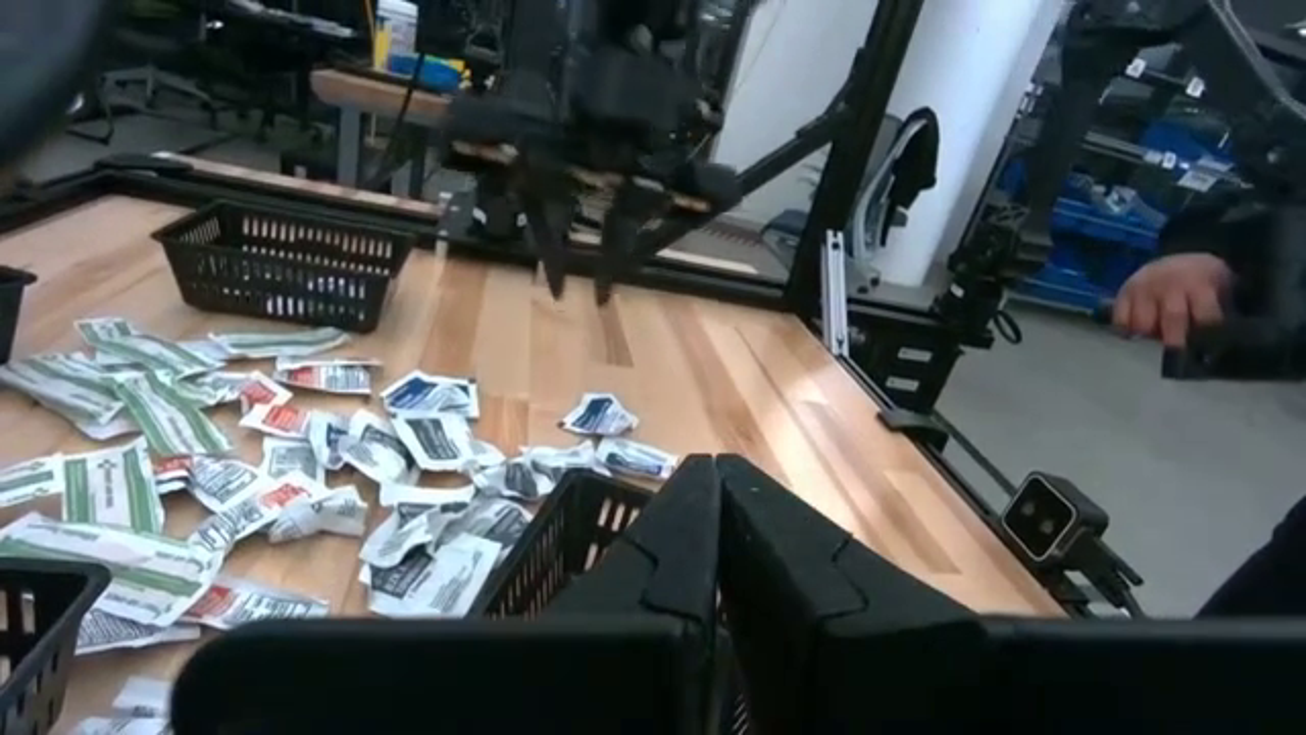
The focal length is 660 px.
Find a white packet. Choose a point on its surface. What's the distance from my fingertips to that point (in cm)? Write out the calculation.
Where the fingertips would meet: at (718, 489), depth ≈ 11.0 cm
White packet: at (600, 417), depth ≈ 45.3 cm
Ahead = object depth - fingertip depth = 45.3 - 11.0 = 34.3 cm
Right of the fingertips ≈ -4.9 cm
Down from the fingertips ≈ 1.1 cm
Total distance = √(ahead² + right² + down²) = √(34.3² + (-4.9)² + 1.1²) = 34.7 cm
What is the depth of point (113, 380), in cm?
34.6
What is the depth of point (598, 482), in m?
0.302
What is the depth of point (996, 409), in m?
2.905
